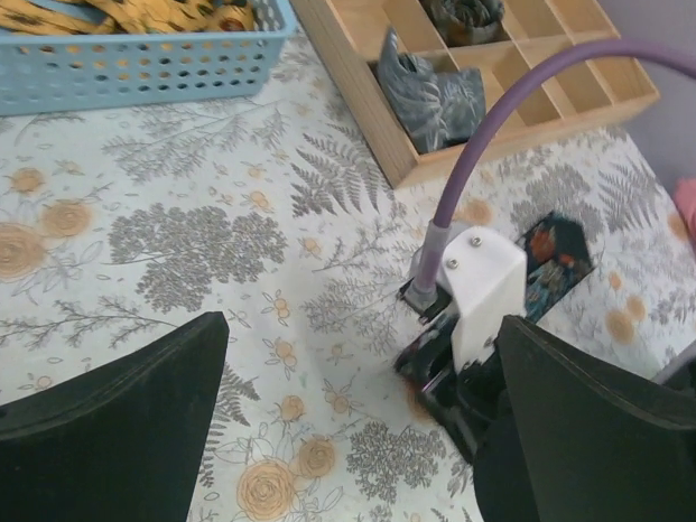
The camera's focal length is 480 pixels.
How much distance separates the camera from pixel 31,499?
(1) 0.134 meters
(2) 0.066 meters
2
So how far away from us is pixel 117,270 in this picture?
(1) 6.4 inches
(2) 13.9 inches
2
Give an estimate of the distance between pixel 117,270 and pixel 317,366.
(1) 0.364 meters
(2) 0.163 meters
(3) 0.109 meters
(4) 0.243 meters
2
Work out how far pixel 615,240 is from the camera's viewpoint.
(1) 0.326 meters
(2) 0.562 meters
2
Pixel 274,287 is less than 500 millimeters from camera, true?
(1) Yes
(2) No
1
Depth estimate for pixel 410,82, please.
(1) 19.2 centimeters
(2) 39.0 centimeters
2
